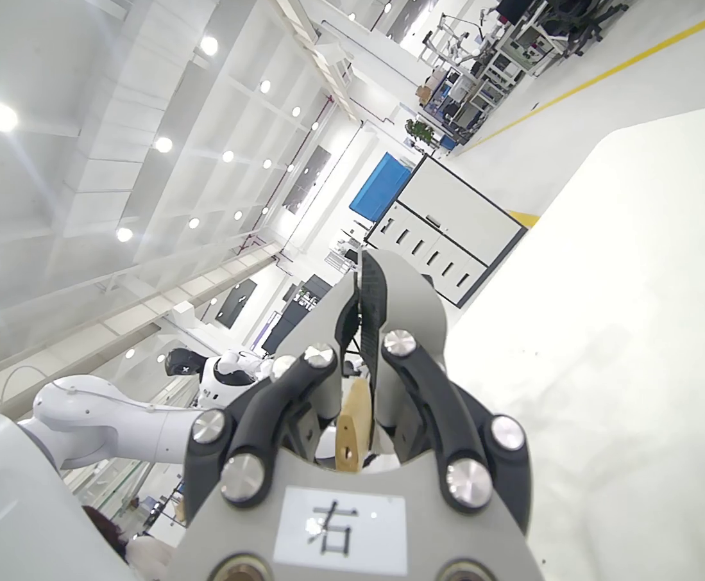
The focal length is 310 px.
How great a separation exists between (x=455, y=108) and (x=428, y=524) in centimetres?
734.5

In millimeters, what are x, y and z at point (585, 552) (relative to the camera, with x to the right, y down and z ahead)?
(167, 189, 213)

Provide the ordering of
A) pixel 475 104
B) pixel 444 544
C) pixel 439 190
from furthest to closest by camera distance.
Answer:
pixel 475 104, pixel 439 190, pixel 444 544

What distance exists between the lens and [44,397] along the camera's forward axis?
0.48 m

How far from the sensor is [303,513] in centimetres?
6.3

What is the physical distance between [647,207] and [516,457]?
0.41 metres

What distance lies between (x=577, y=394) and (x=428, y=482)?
1.007 ft

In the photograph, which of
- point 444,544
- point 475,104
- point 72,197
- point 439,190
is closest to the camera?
point 444,544

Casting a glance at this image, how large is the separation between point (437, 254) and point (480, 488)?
7.475 feet

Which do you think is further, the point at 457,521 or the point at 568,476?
the point at 568,476

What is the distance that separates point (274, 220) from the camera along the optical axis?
789.3cm

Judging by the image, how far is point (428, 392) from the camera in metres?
0.09

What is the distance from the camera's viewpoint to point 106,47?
2.75m

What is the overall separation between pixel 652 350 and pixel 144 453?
725mm

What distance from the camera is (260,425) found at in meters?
0.08

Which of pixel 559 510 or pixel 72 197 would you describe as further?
pixel 72 197

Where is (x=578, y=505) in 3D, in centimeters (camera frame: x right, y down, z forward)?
(17.8, 16.9, 23.9)

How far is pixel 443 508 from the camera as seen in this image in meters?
0.06

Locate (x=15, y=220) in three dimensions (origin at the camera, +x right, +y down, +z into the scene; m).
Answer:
(-3.943, -0.796, 3.141)

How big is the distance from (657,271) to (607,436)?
0.16 meters

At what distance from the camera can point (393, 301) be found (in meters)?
0.11

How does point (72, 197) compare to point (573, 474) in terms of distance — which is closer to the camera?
point (573, 474)

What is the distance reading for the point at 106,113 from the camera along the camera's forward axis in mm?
2993
